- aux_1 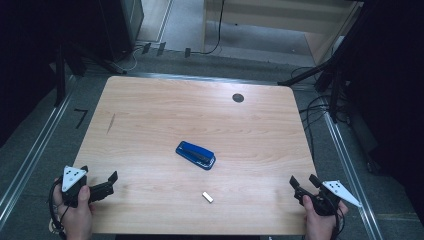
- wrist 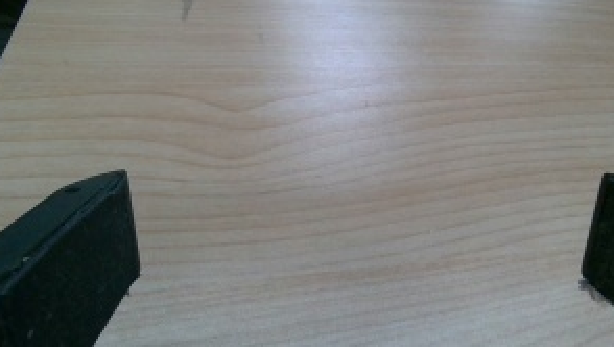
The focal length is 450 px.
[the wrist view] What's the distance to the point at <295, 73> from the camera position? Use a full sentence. The point at <295, 73> has a depth from the camera of 0.192 m.
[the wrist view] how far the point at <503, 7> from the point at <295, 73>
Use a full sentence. The actual distance between the point at <503, 7> and the point at <295, 73> is close to 0.144 m.
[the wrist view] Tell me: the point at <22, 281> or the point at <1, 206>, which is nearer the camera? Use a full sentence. Looking at the point at <22, 281> and the point at <1, 206>, what sits nearer the lens is the point at <22, 281>.
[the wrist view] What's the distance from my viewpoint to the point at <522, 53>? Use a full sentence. From the lens, the point at <522, 53> is about 0.225 m away.
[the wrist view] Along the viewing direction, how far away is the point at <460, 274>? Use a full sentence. By my estimate, the point at <460, 274> is 0.133 m from the camera.
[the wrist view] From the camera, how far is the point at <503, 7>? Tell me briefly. The depth of the point at <503, 7> is 0.257 m.
